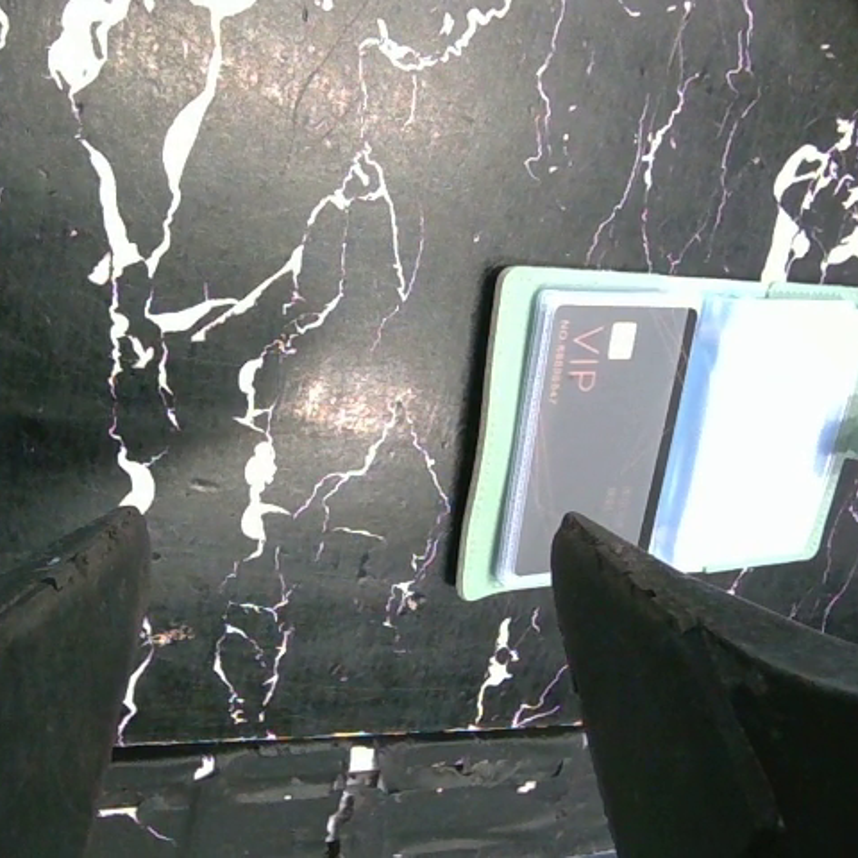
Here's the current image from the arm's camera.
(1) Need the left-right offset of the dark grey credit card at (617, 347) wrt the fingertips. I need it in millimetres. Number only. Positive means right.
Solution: 79
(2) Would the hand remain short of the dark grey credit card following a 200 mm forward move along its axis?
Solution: No
